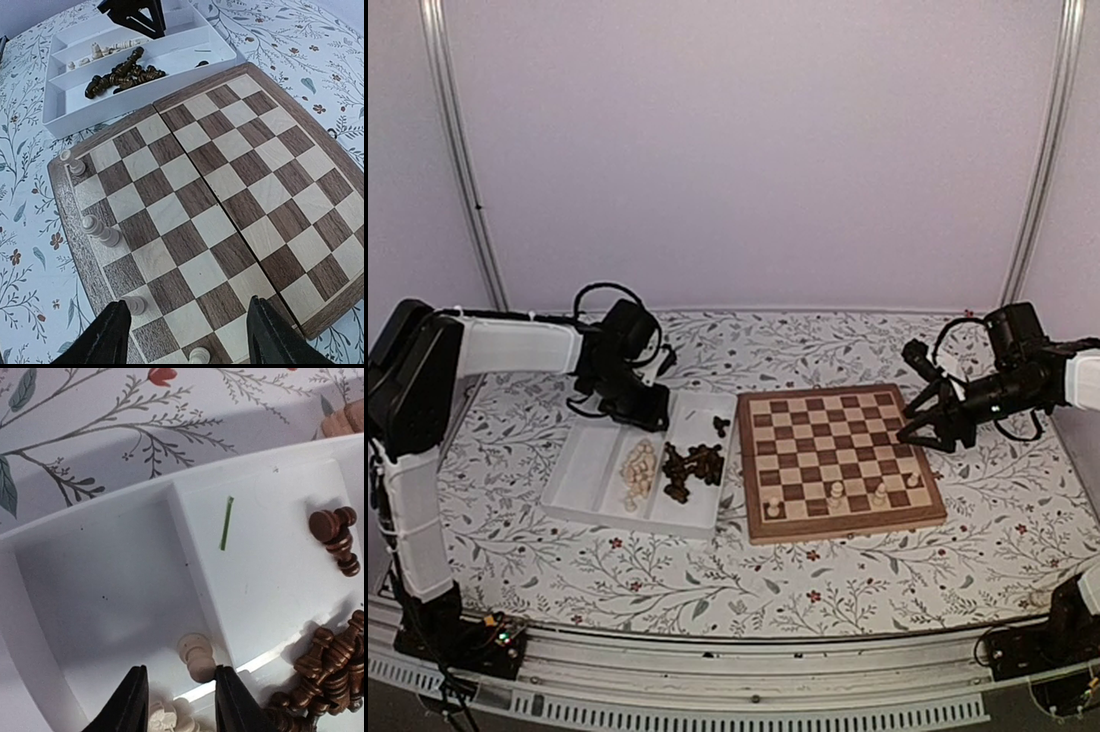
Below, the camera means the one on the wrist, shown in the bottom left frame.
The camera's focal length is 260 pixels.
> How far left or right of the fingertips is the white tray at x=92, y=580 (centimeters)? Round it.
left 4 centimeters
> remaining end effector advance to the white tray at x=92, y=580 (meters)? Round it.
0.03 meters
